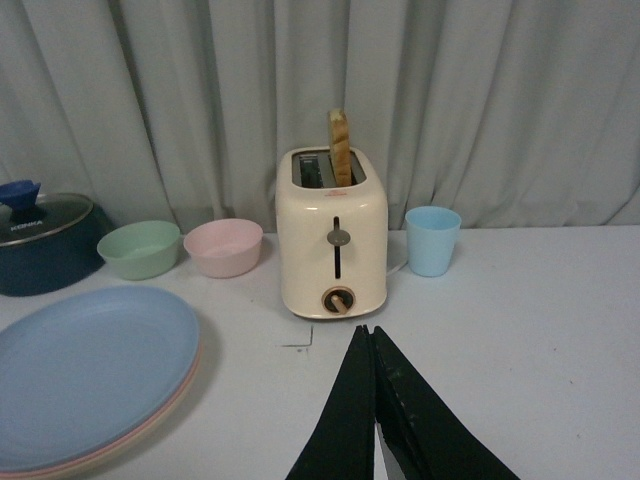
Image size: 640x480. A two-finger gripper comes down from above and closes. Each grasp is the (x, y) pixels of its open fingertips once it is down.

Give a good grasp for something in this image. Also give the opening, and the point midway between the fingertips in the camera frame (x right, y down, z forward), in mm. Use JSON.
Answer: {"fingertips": [[398, 231], [462, 239]], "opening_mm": 90, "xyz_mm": [158, -14, 572]}

